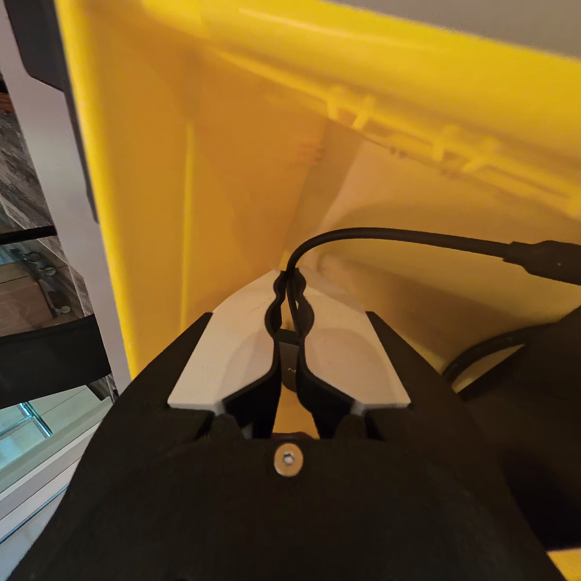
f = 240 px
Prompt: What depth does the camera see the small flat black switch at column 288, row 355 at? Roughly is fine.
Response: ~17 cm

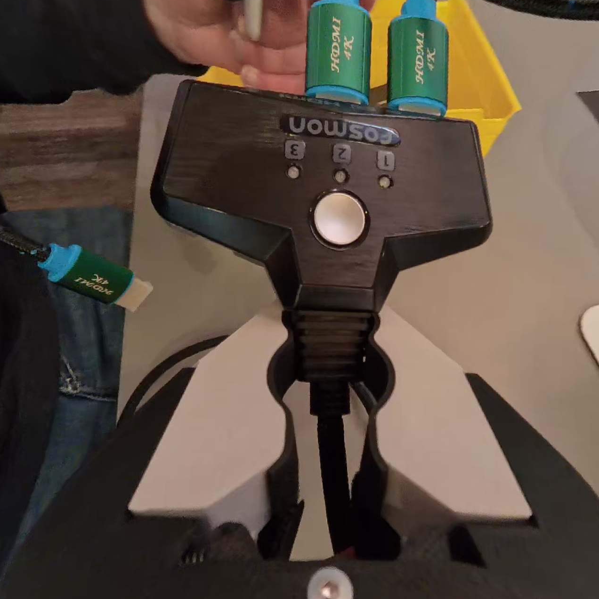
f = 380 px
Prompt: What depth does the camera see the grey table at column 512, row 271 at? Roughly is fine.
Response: ~37 cm

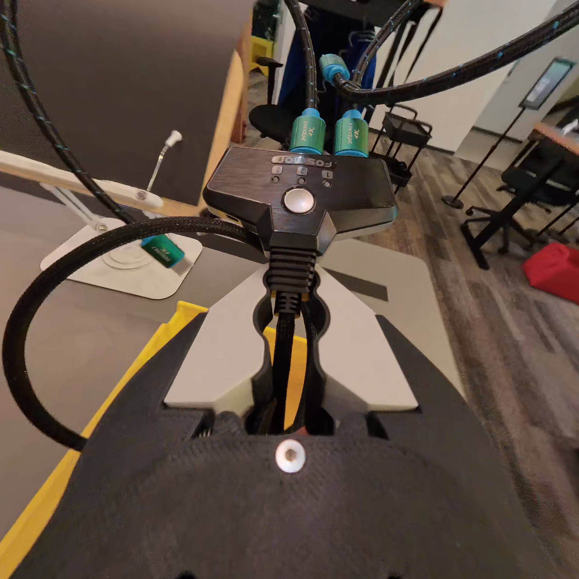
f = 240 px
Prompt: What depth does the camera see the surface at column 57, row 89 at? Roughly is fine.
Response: ~30 cm

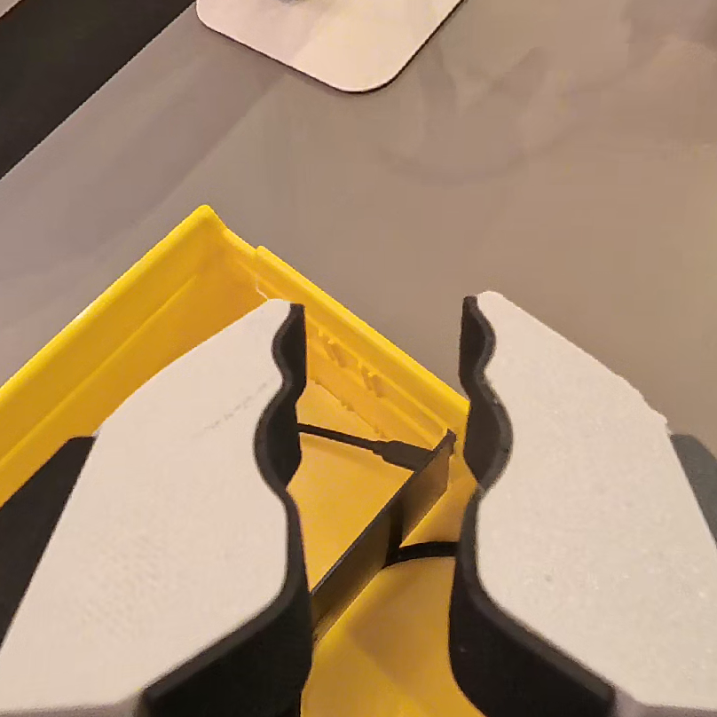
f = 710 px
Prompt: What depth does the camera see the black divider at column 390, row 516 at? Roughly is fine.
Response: ~27 cm

